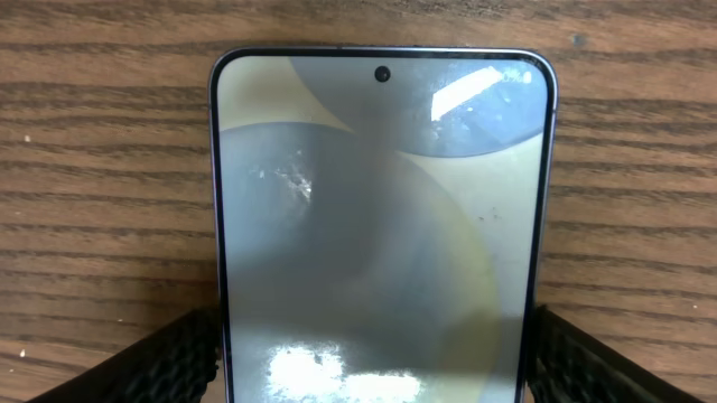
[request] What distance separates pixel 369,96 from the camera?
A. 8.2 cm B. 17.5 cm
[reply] A
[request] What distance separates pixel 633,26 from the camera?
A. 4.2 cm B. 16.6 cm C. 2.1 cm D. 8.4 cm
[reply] D
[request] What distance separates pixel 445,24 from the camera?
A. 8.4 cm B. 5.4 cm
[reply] A
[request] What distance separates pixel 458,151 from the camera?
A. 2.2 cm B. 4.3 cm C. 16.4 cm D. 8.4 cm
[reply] D
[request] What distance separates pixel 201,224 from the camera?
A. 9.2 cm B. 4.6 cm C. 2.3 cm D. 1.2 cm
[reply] A
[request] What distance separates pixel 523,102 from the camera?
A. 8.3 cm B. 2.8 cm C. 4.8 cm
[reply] A
